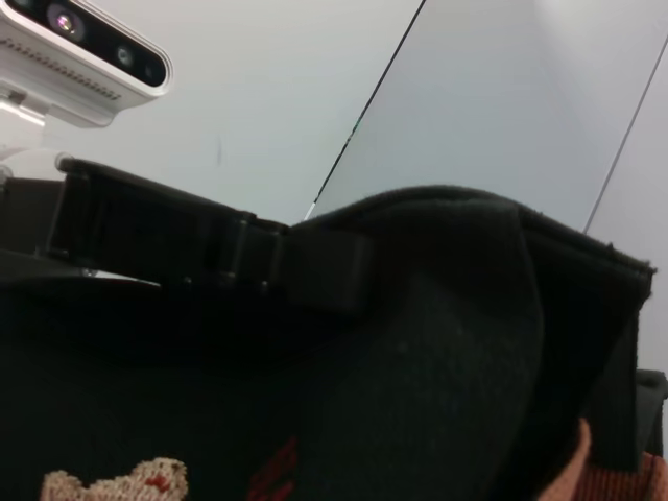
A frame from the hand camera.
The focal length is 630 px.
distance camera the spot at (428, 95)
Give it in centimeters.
~88.3 cm
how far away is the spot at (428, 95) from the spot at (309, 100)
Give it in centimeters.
~16.7 cm
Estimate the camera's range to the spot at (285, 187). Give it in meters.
~0.850 m
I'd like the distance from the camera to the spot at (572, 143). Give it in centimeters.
~70.6 cm
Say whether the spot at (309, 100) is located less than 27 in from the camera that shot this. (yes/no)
No
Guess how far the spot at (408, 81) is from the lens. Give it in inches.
~36.3 in
